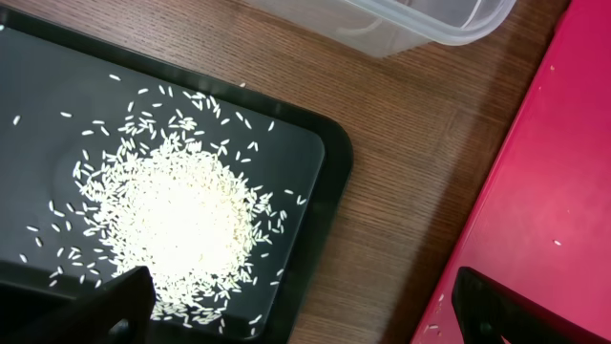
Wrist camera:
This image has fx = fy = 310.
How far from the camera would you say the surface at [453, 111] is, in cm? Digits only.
22.0

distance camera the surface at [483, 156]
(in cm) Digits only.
22.8

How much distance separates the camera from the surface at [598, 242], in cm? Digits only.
24.7

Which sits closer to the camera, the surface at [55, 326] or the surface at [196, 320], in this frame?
surface at [55, 326]

